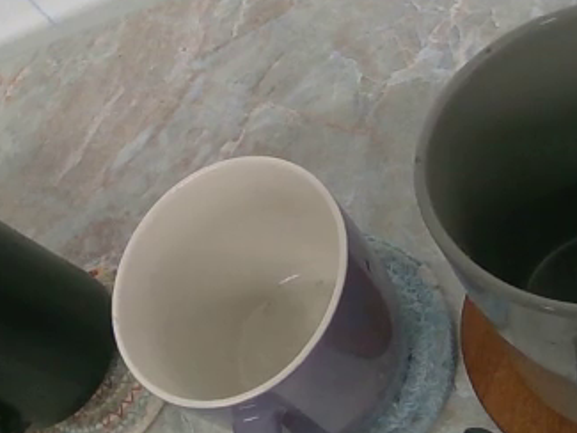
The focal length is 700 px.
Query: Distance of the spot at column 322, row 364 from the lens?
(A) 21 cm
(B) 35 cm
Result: (A)
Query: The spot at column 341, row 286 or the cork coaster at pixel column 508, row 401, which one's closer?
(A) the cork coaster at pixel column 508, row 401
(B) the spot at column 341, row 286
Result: (B)
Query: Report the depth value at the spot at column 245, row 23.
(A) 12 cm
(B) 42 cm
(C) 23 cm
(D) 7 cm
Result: (B)
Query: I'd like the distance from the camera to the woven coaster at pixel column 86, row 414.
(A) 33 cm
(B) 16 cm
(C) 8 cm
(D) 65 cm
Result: (A)
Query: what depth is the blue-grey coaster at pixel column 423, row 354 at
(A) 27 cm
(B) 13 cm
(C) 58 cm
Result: (A)
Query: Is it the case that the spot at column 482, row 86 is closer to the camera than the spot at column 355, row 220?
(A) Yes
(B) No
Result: (A)
